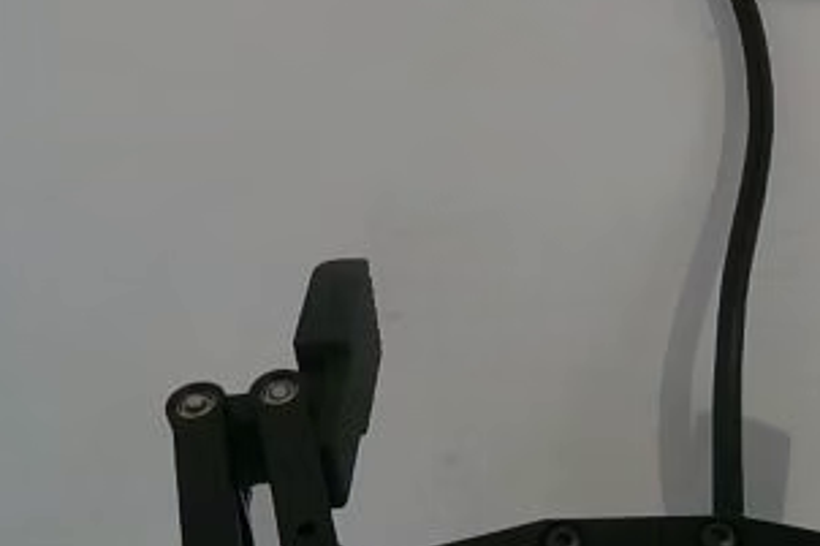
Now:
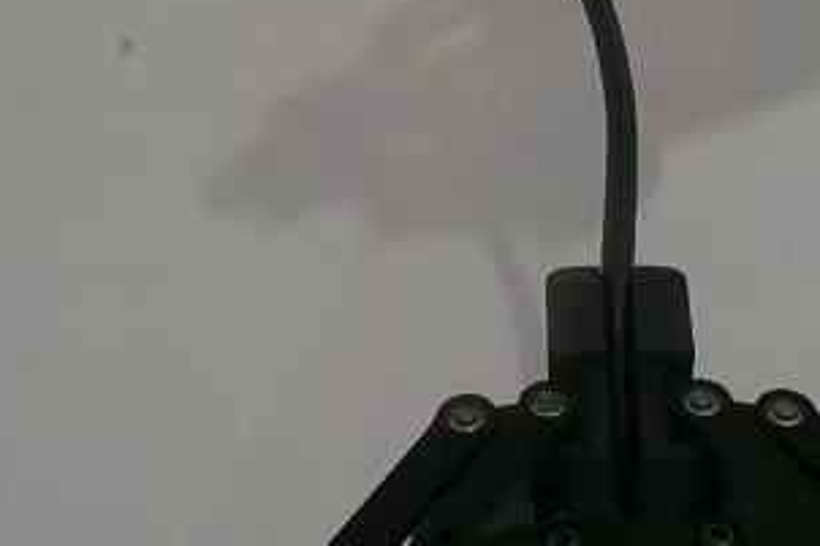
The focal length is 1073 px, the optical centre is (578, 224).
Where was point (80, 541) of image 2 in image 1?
[66, 190]
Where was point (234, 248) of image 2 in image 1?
out of view
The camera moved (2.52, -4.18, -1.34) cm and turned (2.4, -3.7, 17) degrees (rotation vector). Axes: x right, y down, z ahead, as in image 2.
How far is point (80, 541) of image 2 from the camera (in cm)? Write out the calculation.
Same point in image 1: (66, 190)
Lens distortion: small
Corrected for the turn = (66, 190) rotated by (-2.4, 3.7, -17) degrees = (165, 372)
Disparity in y = 372 - 541 = -169 px
Pixels from centre = 372 - 224 = 148 px
Depth = (focal length × move down - pixels from centre × move ahead) / disparity = (1073 × (-4.18) - 148 × (-1.34)) / (-169) = (-4485.14 - (-198.32)) / (-169) = -4286.82 / (-169) = 25.4 cm
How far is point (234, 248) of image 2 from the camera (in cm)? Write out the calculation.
Same point in image 1: out of view, so can't triangulate
Depth ≈ 28.8 cm
